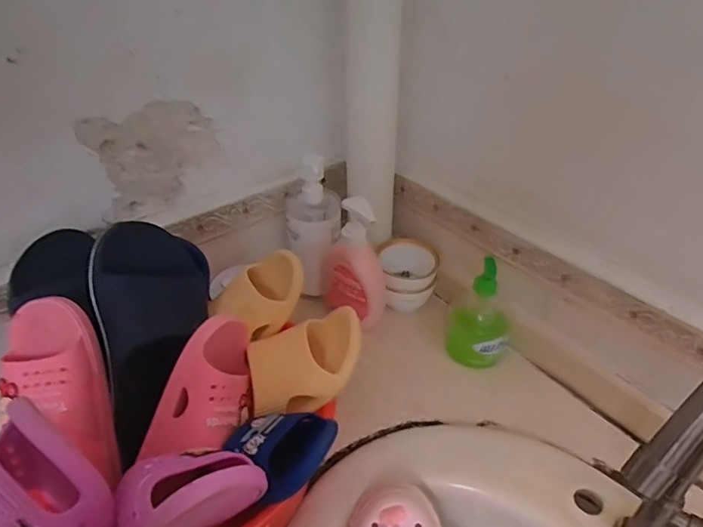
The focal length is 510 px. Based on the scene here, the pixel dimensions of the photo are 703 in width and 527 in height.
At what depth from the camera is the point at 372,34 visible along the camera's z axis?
672 mm

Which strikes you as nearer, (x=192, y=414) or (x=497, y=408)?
(x=192, y=414)

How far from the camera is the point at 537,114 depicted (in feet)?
2.25

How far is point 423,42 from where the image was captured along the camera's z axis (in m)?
0.68

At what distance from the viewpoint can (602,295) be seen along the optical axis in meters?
0.60

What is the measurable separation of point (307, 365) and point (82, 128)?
39.5 centimetres

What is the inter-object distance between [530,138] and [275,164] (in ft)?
1.48

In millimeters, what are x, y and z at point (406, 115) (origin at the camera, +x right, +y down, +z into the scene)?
(80, -214, 733)

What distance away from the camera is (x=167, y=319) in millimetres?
534

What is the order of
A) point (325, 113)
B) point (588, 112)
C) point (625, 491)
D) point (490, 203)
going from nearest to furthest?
point (625, 491)
point (588, 112)
point (490, 203)
point (325, 113)

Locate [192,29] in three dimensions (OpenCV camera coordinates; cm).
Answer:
(-19.6, -28.9, 62.7)

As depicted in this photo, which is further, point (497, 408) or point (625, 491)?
point (497, 408)

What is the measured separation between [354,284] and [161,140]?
0.32 meters

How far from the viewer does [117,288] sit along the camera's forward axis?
508mm

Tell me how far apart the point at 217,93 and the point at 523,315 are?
0.53 meters

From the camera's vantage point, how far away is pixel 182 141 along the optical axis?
0.67 meters

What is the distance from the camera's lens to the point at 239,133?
81.6 cm

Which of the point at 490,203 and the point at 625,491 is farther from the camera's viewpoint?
the point at 490,203

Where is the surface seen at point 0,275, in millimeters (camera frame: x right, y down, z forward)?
(-410, 15, 595)

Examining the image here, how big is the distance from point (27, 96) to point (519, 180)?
600mm

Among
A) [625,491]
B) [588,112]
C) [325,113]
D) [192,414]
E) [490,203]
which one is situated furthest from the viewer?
[325,113]

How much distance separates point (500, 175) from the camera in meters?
0.70

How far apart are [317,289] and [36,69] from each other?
1.486ft
